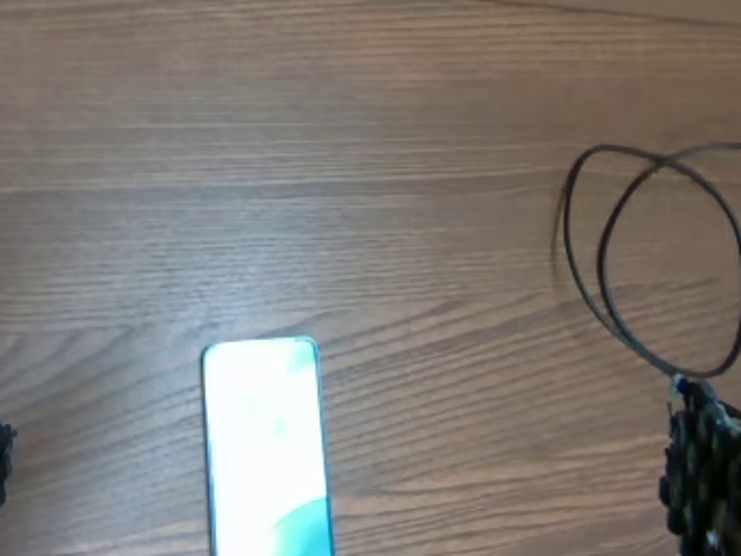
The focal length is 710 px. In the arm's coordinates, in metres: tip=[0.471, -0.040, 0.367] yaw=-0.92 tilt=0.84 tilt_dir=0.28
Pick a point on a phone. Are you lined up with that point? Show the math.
Phone: pixel (262, 373)
Where the gripper would land if lowered vertically: (108, 408)
Gap right in the picture ≈ 0.093 m
Gap up in the picture ≈ 0.023 m
Picture right, in the arm's axes = (cos(yaw), sin(yaw)) = (cos(-0.92), sin(-0.92)) = (0.606, -0.796)
Picture up, in the arm's axes = (-sin(yaw), cos(yaw)) = (0.796, 0.606)
Move = gap right × picture right + gap up × picture up = 0.093 × (0.606, -0.796) + 0.023 × (0.796, 0.606) = (0.075, -0.060) m
Target = tip + move = (0.471, -0.040) + (0.075, -0.060) = (0.546, -0.100) m
Distance to move = √(0.075² + (-0.060)²) = 0.096 m
Lined up (within 0.02 m)? 0.096 ≥ 0.02, so no
